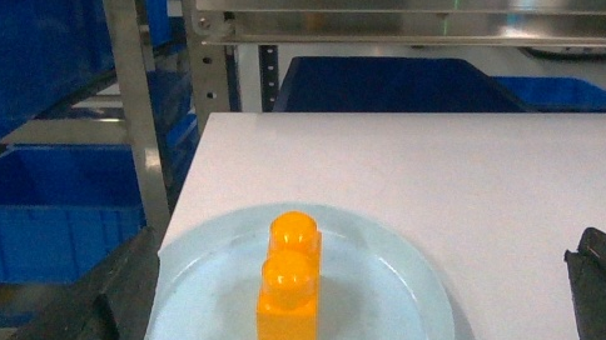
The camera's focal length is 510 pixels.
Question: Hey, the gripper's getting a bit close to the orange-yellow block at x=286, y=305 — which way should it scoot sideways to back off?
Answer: right

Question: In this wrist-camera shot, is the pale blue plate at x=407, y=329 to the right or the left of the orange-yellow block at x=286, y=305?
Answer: right

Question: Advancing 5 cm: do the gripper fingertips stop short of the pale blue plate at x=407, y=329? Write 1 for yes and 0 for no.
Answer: 1

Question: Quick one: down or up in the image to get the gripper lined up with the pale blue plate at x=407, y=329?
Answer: down

